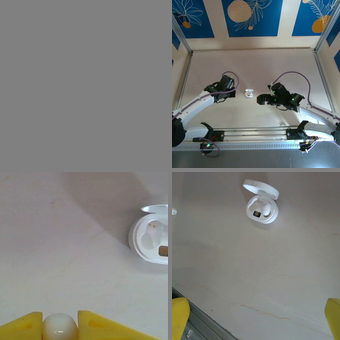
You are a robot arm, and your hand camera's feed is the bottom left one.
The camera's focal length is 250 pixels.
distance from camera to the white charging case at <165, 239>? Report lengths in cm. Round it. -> 21
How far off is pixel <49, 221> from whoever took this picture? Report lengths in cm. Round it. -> 20
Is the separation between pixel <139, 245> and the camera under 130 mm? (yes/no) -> No
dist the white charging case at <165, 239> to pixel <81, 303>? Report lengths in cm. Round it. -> 9
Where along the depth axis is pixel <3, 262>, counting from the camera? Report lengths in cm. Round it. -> 19
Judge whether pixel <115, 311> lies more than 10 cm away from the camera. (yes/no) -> Yes
